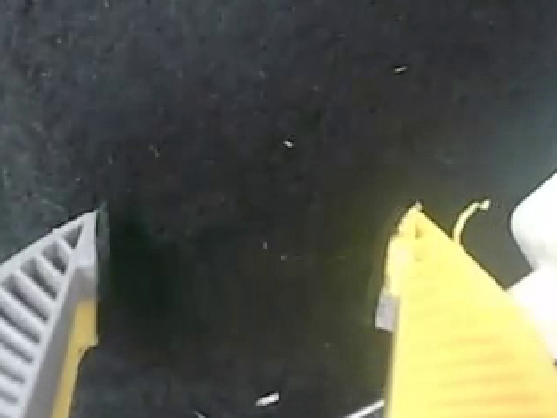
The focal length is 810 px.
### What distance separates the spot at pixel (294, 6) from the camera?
4.8 inches.

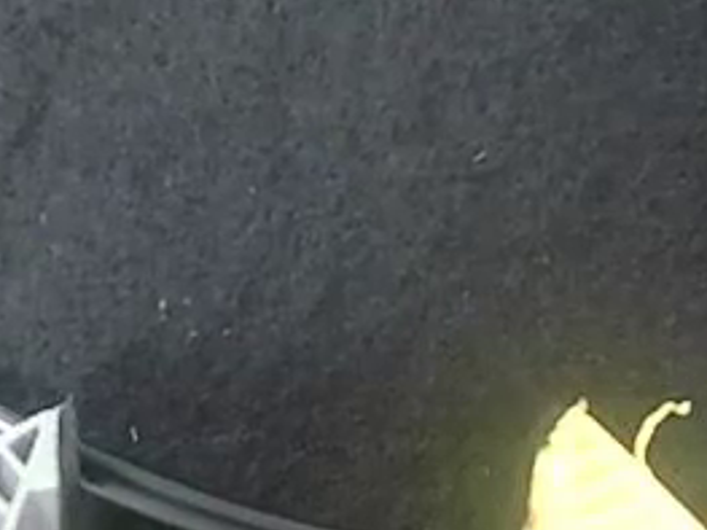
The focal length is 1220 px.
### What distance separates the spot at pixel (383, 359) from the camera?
5.3 inches.

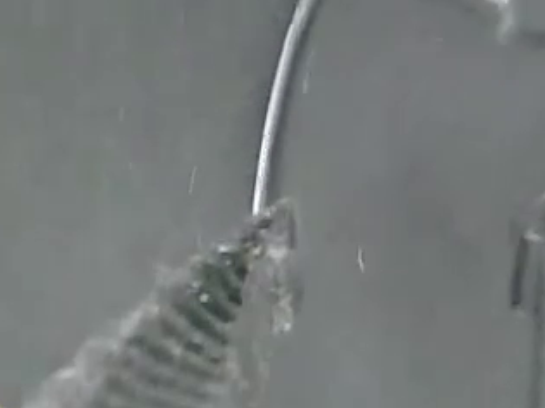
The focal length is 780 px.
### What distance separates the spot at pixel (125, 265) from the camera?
7.7 inches.

